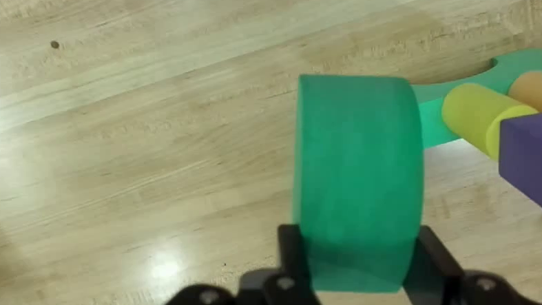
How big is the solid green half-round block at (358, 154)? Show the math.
Actual size ≈ 7.4 cm
Edge pixels: (355, 291), (361, 76)
Apparent size = √((361 - 355)² + (291 - 76)²) = 215 px
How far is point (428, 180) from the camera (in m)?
0.509
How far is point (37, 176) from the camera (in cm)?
47.9
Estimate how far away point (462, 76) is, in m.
0.467
